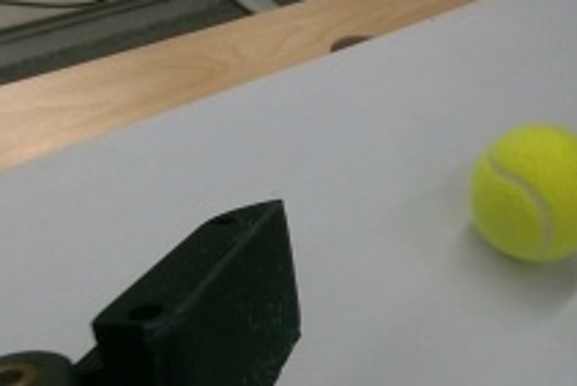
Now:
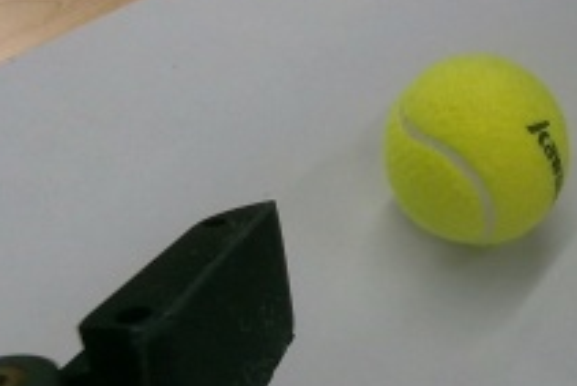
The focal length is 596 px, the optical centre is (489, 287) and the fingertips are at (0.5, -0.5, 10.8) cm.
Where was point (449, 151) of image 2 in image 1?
[525, 185]
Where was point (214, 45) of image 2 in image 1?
[333, 109]
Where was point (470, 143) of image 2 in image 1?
[539, 180]
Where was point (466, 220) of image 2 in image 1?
[529, 237]
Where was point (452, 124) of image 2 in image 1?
[528, 166]
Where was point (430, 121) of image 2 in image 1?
[512, 164]
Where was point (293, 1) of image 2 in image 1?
[393, 83]
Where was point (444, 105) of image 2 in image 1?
[523, 154]
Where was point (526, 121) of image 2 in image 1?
out of view
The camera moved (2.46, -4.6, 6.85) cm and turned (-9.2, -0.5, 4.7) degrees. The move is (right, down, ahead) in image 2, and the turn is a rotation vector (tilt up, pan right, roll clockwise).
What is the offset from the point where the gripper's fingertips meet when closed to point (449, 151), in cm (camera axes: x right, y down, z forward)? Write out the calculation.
Same point in image 1: (525, 185)
Lens distortion: small
Without the rotation = (525, 185) rotated by (9.2, 0.5, -4.7) degrees = (519, 80)
Parallax in y = 80 - 151 = -71 px
Pixels from centre = 80 - 287 = -207 px
Depth = (focal length × move down - pixels from centre × move ahead) / parallax = (596 × (-4.6) - (-207) × 6.85) / (-71) = (-2741.6 - (-1417.95)) / (-71) = -1323.65 / (-71) = 18.6 cm
Right of the camera = (x - centre x) × depth / focal length = (449 - 489) × 18.6 / 596 = -1.2 cm
Down from the camera = (y - centre y) × depth / focal length = (151 - 287) × 18.6 / 596 = -4.2 cm
Offset = (right, down, depth) - fingertips = (-1.2, -4.2, 18.6) - (0.5, -0.5, 10.8) = (-1.7, -3.7, 7.8) cm
Would closing now pinch that exact spot? no
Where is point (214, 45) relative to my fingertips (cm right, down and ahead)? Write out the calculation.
Same point in image 1: (333, 109)
Lens distortion: small
Without the rotation = (333, 109) rotated by (9.2, 0.5, -4.7) degrees = (310, 14)
Parallax in x = 310 - 214 = 96 px
Pixels from centre = 310 - 489 = -179 px
Depth = (focal length × move right - pixels from centre × move ahead) / parallax = (596 × 2.46 - (-179) × 6.85) / 96 = (1466.16 - (-1226.15)) / 96 = 2692.31 / 96 = 28.0 cm
Right of the camera ≈ -13.1 cm
Down from the camera ≈ -11.6 cm
Offset = (right, down, depth) - fingertips = (-13.1, -11.6, 28.0) - (0.5, -0.5, 10.8) = (-13.6, -11.1, 17.2) cm
Would closing now pinch that exact spot? no
